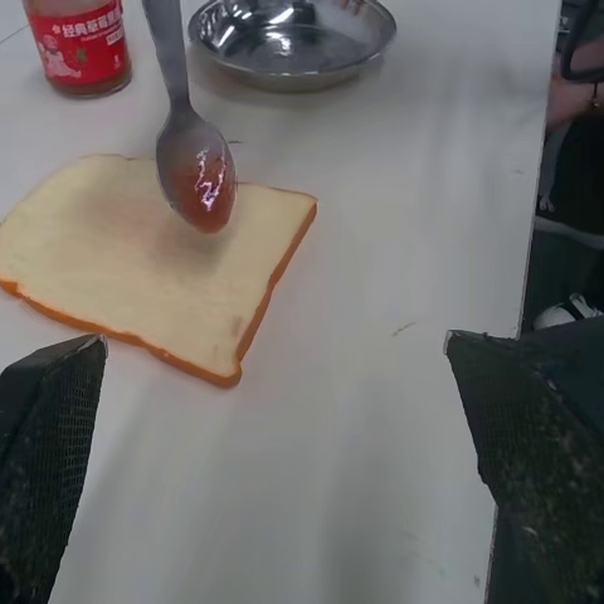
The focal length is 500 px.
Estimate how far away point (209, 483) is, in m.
0.176
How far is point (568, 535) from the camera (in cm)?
6.6
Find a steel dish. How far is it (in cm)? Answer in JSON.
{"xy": [292, 40], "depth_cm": 36.5}
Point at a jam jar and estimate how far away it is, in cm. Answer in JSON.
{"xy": [82, 47], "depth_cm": 30.1}
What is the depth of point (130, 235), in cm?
24.7
